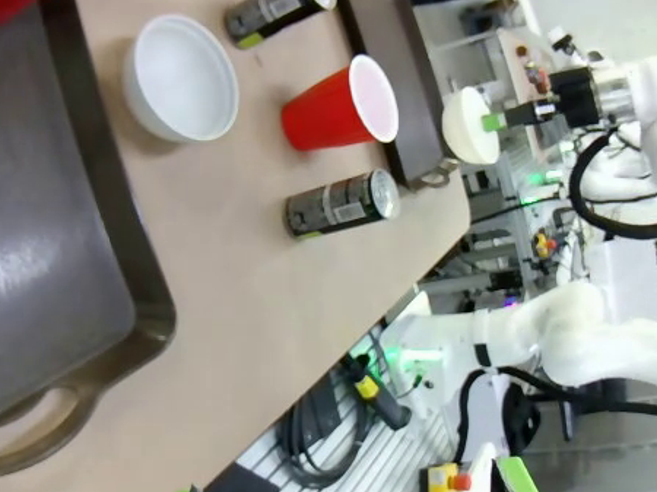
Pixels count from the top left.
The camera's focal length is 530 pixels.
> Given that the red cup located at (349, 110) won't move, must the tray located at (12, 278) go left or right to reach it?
right
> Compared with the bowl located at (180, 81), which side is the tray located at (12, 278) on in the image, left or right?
left
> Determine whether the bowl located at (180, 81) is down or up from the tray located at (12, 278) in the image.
up
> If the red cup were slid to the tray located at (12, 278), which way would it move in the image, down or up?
down
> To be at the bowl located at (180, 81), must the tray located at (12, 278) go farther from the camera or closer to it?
farther
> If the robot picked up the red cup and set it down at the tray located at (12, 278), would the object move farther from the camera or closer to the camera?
closer
